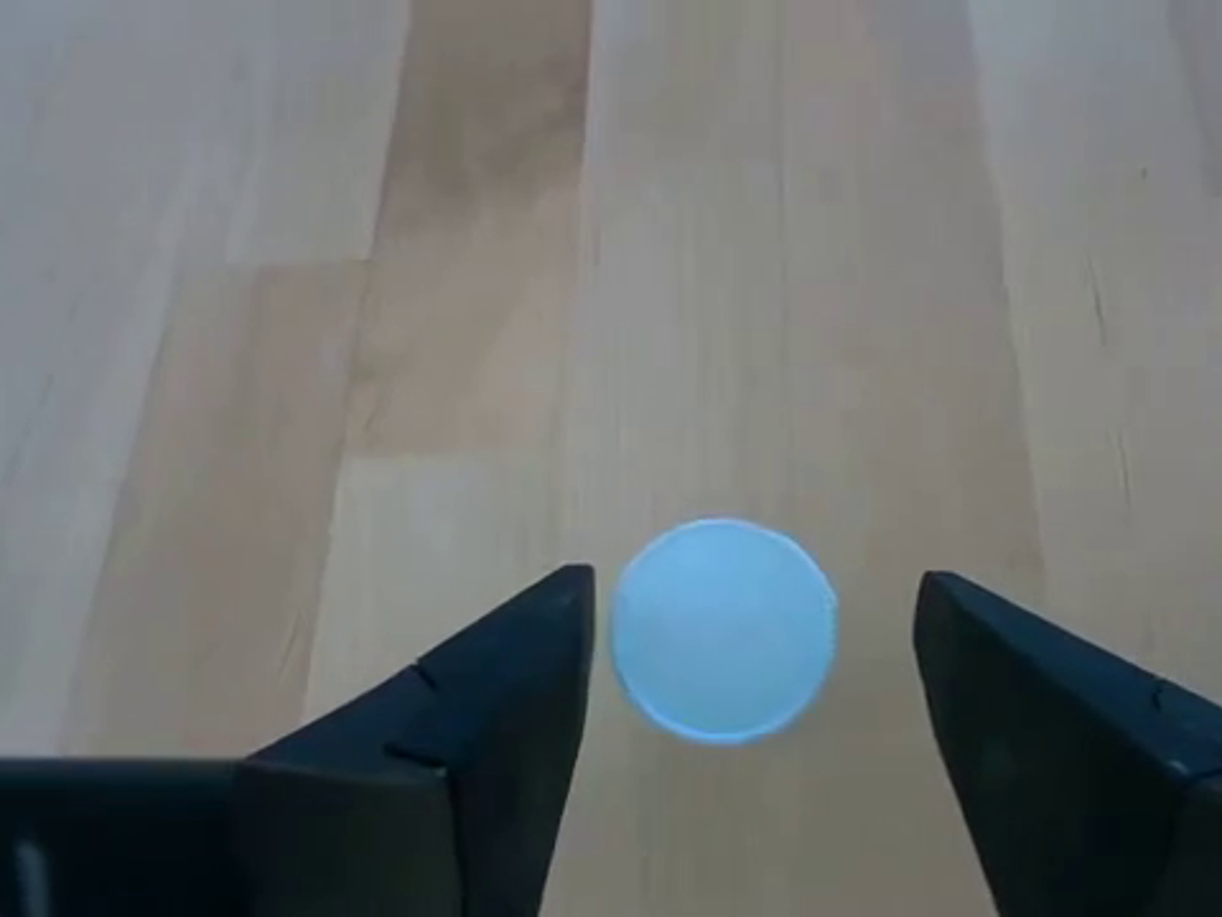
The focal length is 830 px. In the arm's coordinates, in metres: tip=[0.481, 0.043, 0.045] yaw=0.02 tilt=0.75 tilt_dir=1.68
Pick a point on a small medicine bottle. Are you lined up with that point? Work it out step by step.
Small medicine bottle: pixel (724, 632)
Going straight down, the gripper lands at: (760, 609)
Gap right in the picture ≈ -0.004 m
Gap up in the picture ≈ -0.006 m
Picture right, in the arm's axes = (cos(yaw), sin(yaw)) = (cos(0.02), sin(0.02)) = (1.000, 0.020)
Picture up, in the arm's axes = (-sin(yaw), cos(yaw)) = (-0.020, 1.000)
Move = gap right × picture right + gap up × picture up = -0.004 × (1.000, 0.020) + (-0.006) × (-0.020, 1.000) = (-0.004, -0.006) m
New position = tip + move = (0.481, 0.043) + (-0.004, -0.006) = (0.477, 0.037) m
Length of the move = √((-0.004)² + (-0.006)²) = 0.007 m
Lined up (within 0.02 m)? 0.007 < 0.02, so yes
